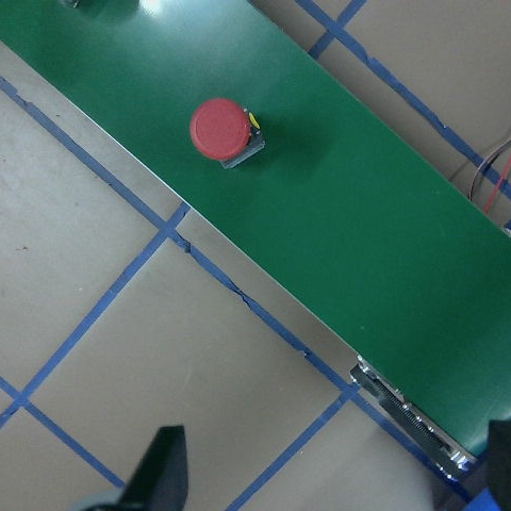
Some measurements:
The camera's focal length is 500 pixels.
Q: fingertip offset to the red button in gripper frame?
It's 62 millimetres to the left, 126 millimetres up and 180 millimetres forward.
Which way, and how far, should the hand shift sideways to be centered on the green conveyor belt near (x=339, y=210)?
I'd say 20 millimetres to the right.
How far forward is the green conveyor belt, measured from the fingertips along where the gripper points?
239 millimetres more.
